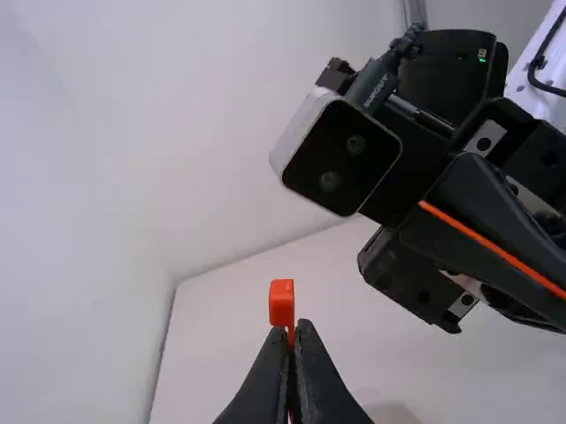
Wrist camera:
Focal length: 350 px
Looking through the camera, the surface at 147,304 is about 30.8in away.
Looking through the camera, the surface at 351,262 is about 32.1in away.
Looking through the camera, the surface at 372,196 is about 6.7in away.
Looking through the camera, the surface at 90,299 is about 23.3in away.
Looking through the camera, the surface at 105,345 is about 23.0in away.
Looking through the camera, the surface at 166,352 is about 28.6in away.
